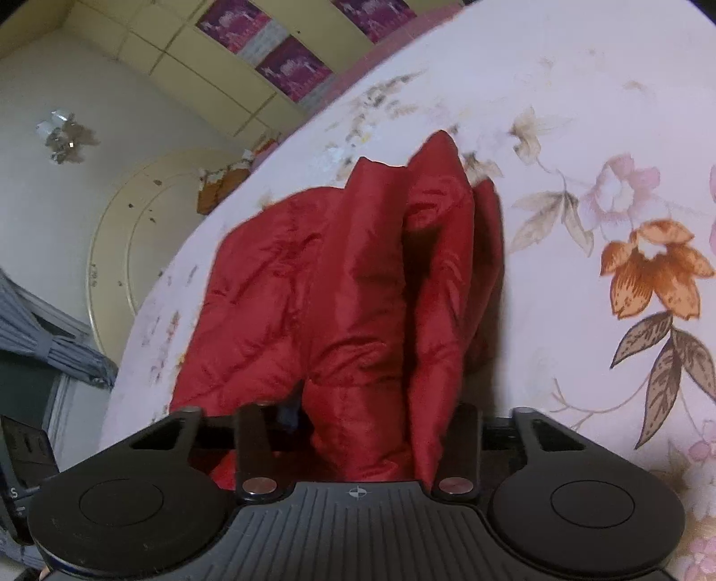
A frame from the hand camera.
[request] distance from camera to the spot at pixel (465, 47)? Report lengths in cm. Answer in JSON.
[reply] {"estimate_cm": 31.3}
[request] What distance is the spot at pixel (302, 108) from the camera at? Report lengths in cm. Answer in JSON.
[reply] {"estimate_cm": 220.6}
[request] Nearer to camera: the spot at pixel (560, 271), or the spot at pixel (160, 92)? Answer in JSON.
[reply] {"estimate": "spot at pixel (560, 271)"}
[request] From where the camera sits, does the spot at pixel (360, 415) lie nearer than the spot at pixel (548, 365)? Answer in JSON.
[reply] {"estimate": true}
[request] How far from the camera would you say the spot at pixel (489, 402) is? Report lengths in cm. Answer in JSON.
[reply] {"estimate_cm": 13.8}
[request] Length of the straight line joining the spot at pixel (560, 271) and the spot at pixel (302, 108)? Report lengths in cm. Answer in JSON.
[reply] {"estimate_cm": 260.6}
